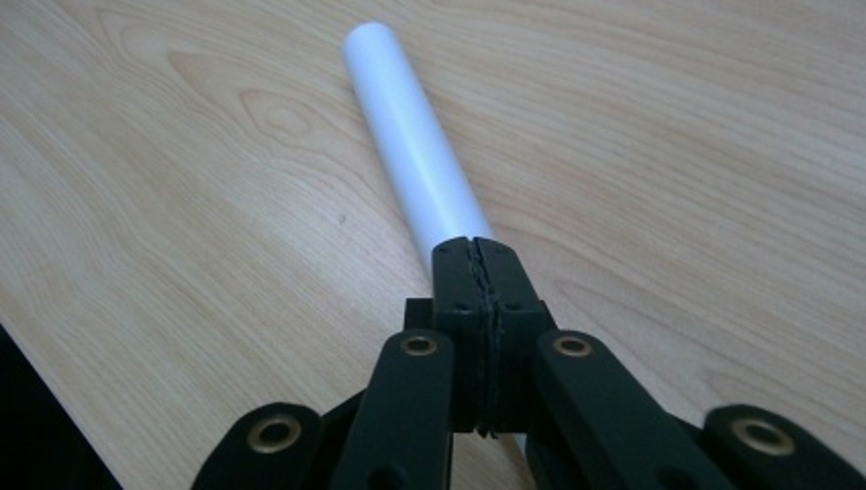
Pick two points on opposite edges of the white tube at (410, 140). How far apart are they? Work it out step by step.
Actual size ≈ 2.3 cm
Opposite edges: (381, 154), (440, 126)
Size in the image = √((440 − 381)² + (154 − 126)²) = 65 px
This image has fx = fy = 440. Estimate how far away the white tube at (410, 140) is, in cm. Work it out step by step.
Depth = focal length × actual size / size in the image = 440 × 2.3 / 65 = 15.6 cm
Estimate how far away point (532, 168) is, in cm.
16.8
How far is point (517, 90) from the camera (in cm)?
18.5
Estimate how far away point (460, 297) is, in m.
0.081
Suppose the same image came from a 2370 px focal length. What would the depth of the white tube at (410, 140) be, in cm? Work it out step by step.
Depth = focal length × actual size / size in the image = 2370 × 2.3 / 65 = 83.9 cm
